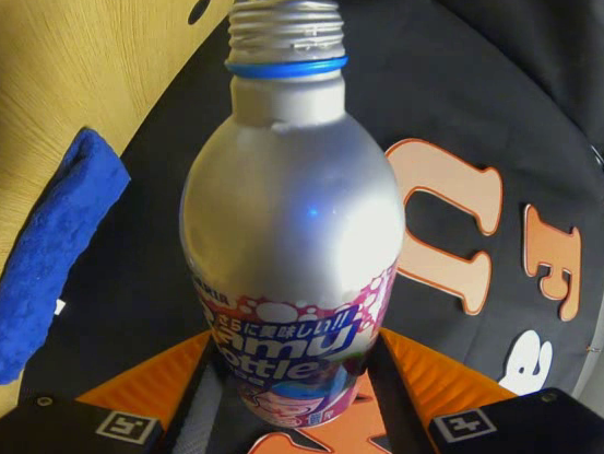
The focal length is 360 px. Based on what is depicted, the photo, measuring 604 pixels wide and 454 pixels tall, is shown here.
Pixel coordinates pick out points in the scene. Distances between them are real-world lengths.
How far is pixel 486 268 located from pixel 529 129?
1.412 feet

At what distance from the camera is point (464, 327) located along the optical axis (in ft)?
1.813

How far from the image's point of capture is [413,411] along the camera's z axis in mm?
89

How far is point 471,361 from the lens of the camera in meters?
0.551

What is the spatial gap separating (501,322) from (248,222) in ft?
2.268

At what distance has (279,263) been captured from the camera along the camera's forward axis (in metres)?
0.079

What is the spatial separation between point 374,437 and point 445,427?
505 millimetres

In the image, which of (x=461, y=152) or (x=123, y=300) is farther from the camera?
(x=461, y=152)

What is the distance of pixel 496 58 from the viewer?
0.679 m

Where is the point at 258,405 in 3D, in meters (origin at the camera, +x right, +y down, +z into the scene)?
(-0.019, 0.093, 0.141)

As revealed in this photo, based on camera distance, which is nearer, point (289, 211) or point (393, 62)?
point (289, 211)

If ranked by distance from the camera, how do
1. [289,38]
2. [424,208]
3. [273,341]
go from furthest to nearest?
[424,208]
[273,341]
[289,38]

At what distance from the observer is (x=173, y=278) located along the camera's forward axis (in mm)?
450

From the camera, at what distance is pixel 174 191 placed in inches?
17.80

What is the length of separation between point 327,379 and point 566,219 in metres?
0.924

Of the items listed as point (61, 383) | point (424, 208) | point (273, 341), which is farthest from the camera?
point (424, 208)

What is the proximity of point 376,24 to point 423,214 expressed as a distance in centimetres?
43.8

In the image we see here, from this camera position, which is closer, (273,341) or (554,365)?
(273,341)

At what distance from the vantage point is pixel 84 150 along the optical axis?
0.311m

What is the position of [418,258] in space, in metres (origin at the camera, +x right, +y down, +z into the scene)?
(0.185, 0.061, 0.538)

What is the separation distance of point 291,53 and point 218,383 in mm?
139

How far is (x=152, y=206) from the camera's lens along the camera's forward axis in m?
0.447

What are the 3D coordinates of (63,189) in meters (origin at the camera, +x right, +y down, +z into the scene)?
(-0.244, -0.034, 0.300)
